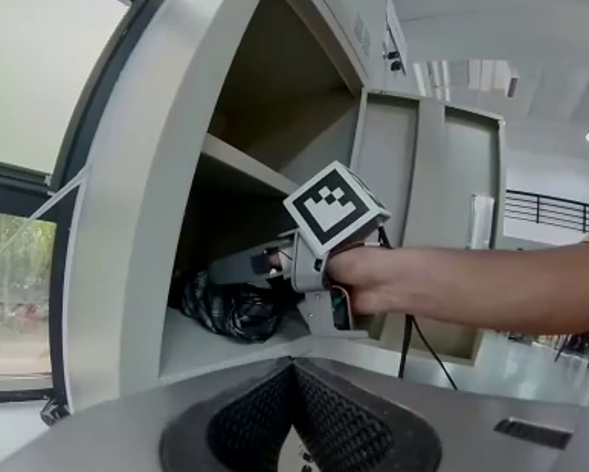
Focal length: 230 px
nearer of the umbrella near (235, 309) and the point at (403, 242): the umbrella near (235, 309)
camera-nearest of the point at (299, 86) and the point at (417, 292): the point at (417, 292)
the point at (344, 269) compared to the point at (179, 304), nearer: the point at (344, 269)
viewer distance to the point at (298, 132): 46.3 centimeters
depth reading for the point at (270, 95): 47.6 centimeters
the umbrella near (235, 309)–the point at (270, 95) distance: 45.9 centimeters
